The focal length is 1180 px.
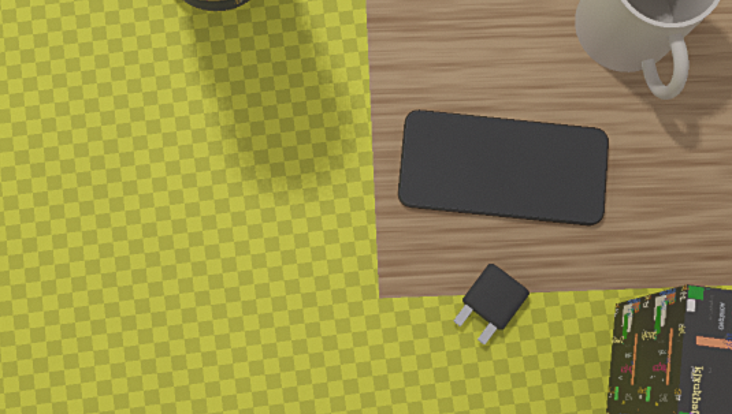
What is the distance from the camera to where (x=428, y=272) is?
0.881 m

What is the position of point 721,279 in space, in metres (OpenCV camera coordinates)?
(0.266, 0.054, 0.891)

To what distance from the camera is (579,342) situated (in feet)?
2.883

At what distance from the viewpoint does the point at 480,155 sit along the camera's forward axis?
0.888 meters

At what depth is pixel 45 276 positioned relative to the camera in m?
0.868

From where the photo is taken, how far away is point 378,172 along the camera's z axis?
0.891m

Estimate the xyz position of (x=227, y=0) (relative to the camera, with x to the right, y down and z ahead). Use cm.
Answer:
(-10.4, -15.5, 87.9)

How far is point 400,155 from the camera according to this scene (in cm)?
89.4

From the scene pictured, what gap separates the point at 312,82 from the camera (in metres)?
0.899

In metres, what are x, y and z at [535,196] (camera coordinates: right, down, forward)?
(0.127, -0.008, 0.885)

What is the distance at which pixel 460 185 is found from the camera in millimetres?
884

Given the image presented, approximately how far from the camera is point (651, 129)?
35.66 inches
